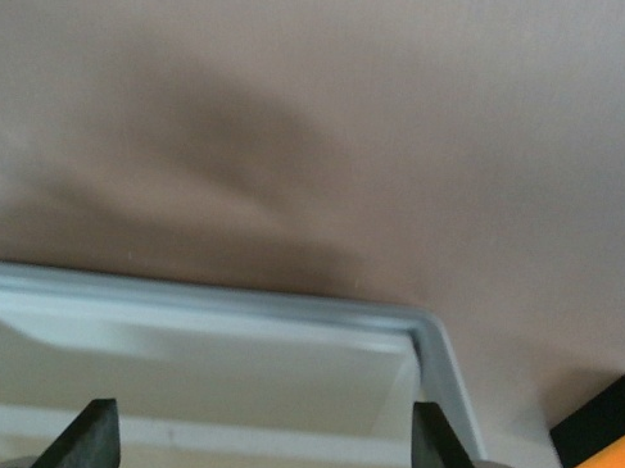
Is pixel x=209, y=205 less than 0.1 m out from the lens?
No.
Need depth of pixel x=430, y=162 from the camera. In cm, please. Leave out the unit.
23.1
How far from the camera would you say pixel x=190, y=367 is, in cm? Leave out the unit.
28.5
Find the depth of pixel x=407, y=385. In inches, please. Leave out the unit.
10.8
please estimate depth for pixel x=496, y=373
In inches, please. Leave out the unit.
12.6
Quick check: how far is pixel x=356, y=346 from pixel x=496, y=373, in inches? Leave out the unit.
4.3
